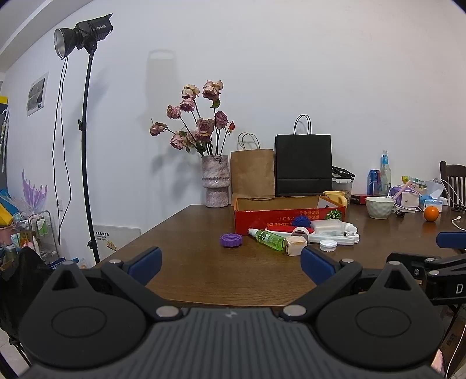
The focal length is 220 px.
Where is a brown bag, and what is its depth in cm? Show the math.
Location: (253, 171)
Endpoints: (230, 169), (273, 167)
Size in pixels = √((273 - 230)² + (169 - 167)²) = 43 px
Actual size ≈ 20.8 cm
Depth = focal length · actual size / size in pixels = 220 · 20.8 / 43 = 106.4 cm
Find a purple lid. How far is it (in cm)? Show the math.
Location: (230, 240)
Endpoints: (220, 240), (241, 240)
Size in pixels = 241 - 220 = 21 px
Actual size ≈ 5.3 cm
Depth = focal length · actual size / size in pixels = 220 · 5.3 / 21 = 55.5 cm
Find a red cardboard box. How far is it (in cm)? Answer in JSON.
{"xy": [259, 213], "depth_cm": 58.8}
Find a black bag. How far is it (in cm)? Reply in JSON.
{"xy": [303, 157], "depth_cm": 91.6}
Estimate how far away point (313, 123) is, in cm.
98.6
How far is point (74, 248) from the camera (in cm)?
135.6
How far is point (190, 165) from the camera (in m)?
1.116
